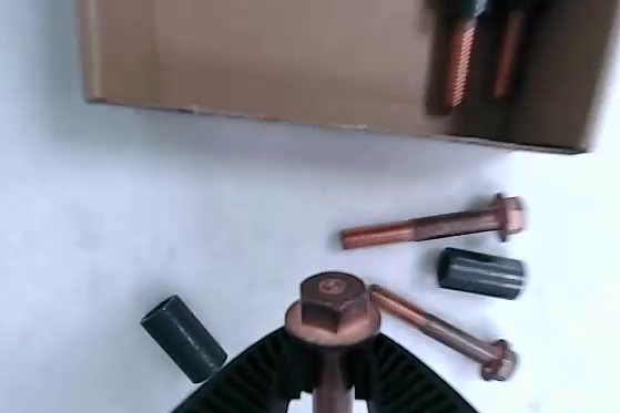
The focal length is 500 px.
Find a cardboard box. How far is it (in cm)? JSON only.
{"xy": [222, 57], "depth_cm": 20.0}
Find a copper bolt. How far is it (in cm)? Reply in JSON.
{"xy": [332, 317], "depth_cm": 11.7}
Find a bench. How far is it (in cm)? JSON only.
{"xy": [101, 233], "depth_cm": 21.2}
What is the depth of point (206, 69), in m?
0.201
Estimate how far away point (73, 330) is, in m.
0.219
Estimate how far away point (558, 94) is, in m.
0.181
